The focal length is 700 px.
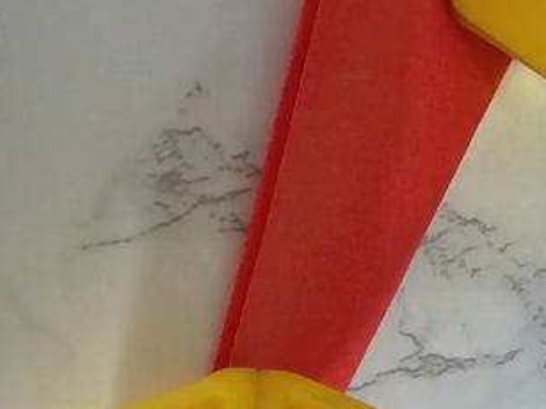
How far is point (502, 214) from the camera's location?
12.2 centimetres

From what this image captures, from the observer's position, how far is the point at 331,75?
92 millimetres

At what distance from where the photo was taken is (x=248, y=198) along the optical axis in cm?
8.9

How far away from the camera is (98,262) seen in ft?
0.257

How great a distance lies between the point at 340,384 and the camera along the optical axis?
104mm

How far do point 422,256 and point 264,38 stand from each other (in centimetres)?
4.6

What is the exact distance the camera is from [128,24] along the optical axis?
75mm

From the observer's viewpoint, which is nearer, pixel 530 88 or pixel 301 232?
pixel 301 232

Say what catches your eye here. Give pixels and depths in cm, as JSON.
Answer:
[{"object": "paper", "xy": [367, 125], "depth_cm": 9.7}]

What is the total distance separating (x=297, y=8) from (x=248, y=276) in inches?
1.38

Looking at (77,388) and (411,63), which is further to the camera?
(411,63)

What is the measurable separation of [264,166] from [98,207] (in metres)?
0.023

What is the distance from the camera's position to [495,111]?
0.116m

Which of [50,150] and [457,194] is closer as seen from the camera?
[50,150]

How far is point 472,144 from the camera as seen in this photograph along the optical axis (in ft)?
0.373

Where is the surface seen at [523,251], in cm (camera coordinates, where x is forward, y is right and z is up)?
(12.8, 4.5, -0.9)

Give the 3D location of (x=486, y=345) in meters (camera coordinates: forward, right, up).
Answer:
(0.126, 0.038, -0.025)
